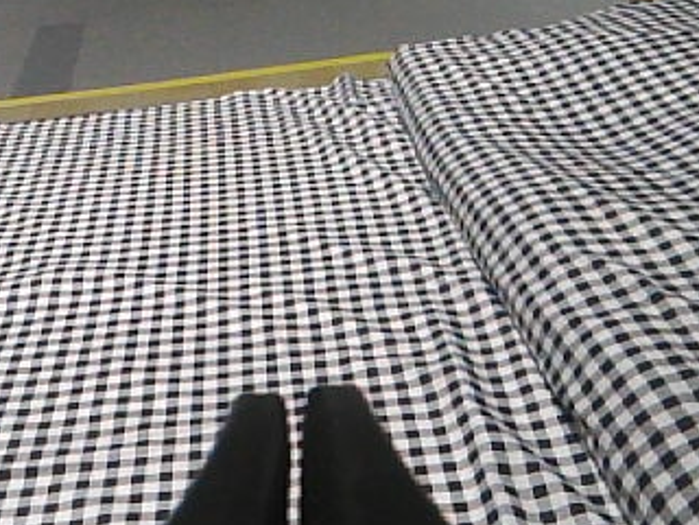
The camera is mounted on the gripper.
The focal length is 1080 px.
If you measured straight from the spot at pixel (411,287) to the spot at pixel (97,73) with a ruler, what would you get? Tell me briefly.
About 231 cm apart.
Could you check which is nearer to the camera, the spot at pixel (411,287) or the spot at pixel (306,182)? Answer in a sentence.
That's the spot at pixel (411,287).
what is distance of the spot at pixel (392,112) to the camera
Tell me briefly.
136 cm or so.
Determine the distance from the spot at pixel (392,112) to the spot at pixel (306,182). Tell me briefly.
Just about 21 cm.
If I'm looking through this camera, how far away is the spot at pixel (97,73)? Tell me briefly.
309 cm.
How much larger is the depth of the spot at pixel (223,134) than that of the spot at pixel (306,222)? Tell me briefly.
By about 23 cm.
